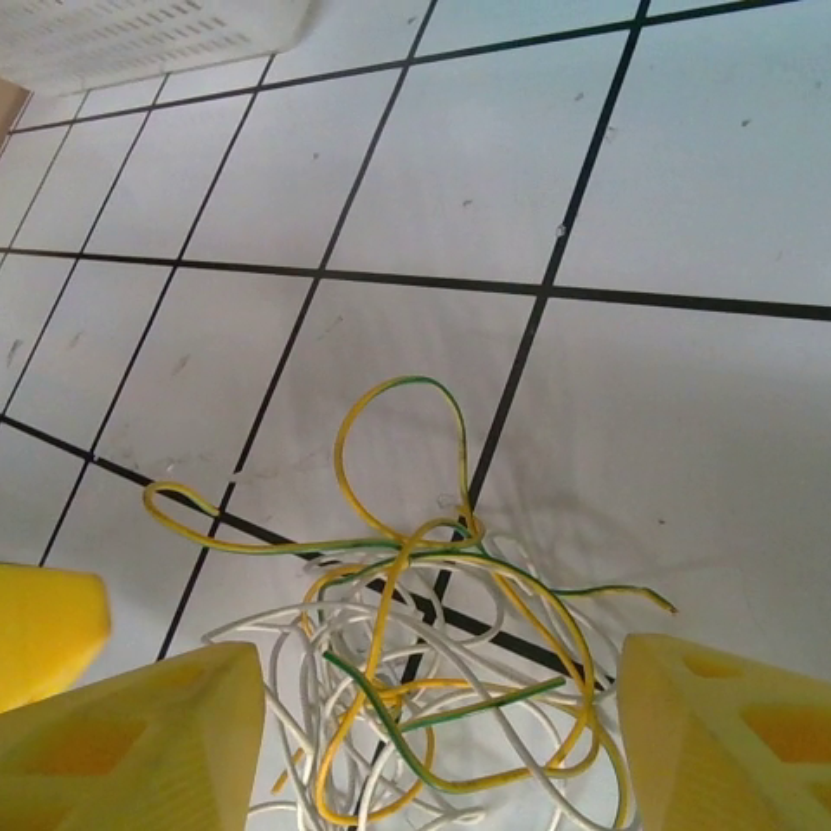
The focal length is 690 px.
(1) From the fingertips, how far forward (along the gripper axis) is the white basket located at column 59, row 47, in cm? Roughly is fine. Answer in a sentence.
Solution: Counting only the direction the gripper points, the white basket located at column 59, row 47 is ahead of the jaw tips by 38 centimetres.
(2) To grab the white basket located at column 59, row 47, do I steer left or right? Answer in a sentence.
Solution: Relative to the end effector, the white basket located at column 59, row 47 falls on the left.
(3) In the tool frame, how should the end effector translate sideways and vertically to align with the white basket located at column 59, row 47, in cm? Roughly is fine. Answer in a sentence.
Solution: To center the white basket located at column 59, row 47 on the tool axis, the gripper moves 21 centimetres left and 9 centimetres up.
